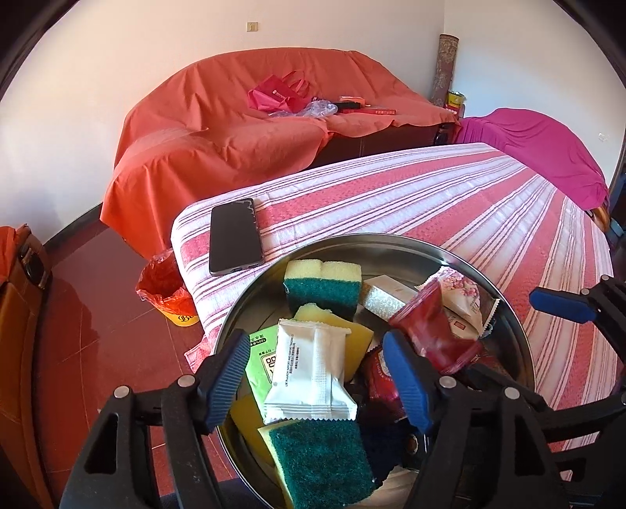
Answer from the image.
**Question:** Checking: how far is pixel (429,114) from my camera right now? Measure in cm.
**Answer:** 127.7

**Question:** From this vantage point, how far off is pixel (279,334)? Measure in cm.
**Answer:** 15.8

**Question:** Measure the straight-line distance from pixel (298,460) to pixel (279,334). Measure in cm.
**Answer:** 8.4

**Question:** Guess how far pixel (264,214) is from the lens. Measure in cm.
**Answer:** 36.9

**Question:** i need the depth for pixel (178,233)
Measure in cm.
**Answer:** 35.7

**Question:** Quick one: depth of pixel (443,254)? Measure in cm.
**Answer:** 21.8

**Question:** Depth estimate for pixel (221,171), please. Measure in cm.
**Answer:** 75.4

**Question:** Find the distance between pixel (221,171) and pixel (178,233). Measure in cm.
**Answer:** 50.1

